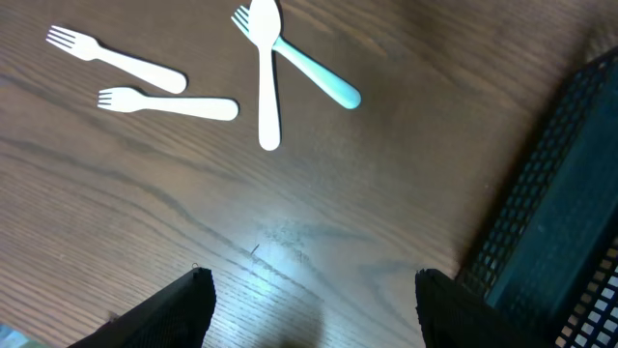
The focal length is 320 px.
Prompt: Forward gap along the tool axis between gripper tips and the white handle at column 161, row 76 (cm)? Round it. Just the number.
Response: 28

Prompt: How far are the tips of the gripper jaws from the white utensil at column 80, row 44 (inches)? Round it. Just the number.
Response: 16

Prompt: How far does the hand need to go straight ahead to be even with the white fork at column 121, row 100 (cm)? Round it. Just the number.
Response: 28

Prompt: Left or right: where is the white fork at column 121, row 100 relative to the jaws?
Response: left

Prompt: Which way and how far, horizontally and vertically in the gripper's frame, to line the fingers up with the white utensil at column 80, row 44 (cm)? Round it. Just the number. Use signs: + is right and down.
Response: -26, -5

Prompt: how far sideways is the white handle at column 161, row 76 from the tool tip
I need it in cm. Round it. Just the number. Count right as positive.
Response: -16

